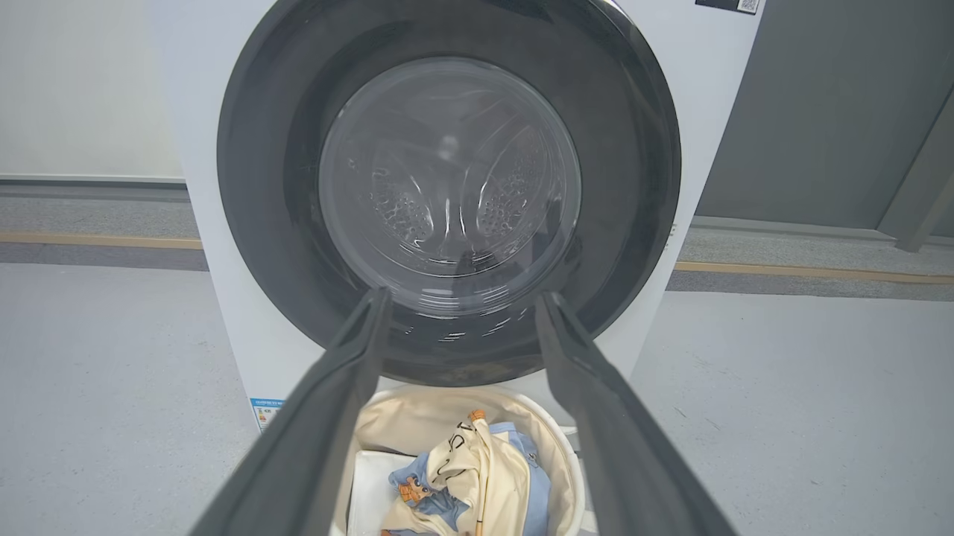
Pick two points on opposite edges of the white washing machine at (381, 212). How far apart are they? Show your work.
Real size ≈ 60.2 cm
Edge pixels: (195, 212), (692, 212)
Size in pixels = 692 − 195 = 497 px
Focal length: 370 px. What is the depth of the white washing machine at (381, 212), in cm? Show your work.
Distance = focal length × real size ÷ size in pixels = 370 × 60.2 ÷ 497 = 44.8 cm
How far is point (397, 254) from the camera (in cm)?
49.2
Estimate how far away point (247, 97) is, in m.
0.343
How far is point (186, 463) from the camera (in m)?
0.613
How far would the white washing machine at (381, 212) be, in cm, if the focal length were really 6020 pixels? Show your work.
Distance = focal length × real size ÷ size in pixels = 6020 × 60.2 ÷ 497 = 729.2 cm
